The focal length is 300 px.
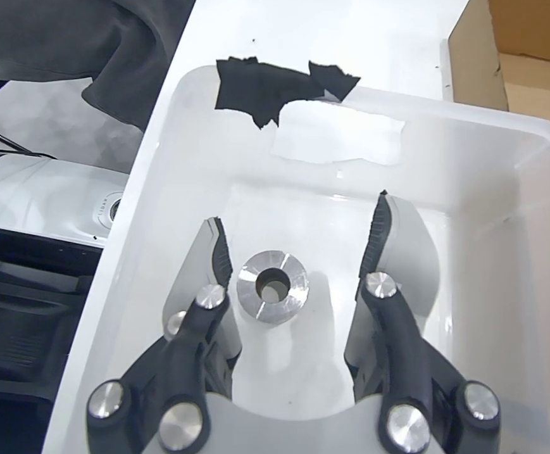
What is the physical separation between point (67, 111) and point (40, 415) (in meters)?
0.890

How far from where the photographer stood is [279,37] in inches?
11.29

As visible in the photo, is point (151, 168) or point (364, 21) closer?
point (151, 168)

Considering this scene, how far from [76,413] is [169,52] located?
1.428 feet

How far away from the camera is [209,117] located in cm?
16.9

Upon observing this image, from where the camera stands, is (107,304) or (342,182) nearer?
(107,304)

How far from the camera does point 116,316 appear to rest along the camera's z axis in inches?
4.90

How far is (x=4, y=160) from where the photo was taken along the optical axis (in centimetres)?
54.7

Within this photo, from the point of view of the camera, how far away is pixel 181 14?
1.436 feet

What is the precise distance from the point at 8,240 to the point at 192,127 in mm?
500

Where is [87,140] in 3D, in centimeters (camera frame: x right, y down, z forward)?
(-58.1, -26.4, 97.2)

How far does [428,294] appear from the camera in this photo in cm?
9.3

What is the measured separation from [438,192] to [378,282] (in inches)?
5.87

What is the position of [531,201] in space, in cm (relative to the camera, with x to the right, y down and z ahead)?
(13.4, -1.3, 14.2)

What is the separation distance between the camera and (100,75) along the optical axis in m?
0.414

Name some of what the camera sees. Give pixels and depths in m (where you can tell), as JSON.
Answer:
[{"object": "torn black tape", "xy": [266, 85], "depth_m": 0.147}, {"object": "white label", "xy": [337, 138], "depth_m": 0.171}, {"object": "metal ring", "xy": [273, 292]}]

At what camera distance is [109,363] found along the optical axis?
122 mm

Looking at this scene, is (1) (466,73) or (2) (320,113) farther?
(1) (466,73)
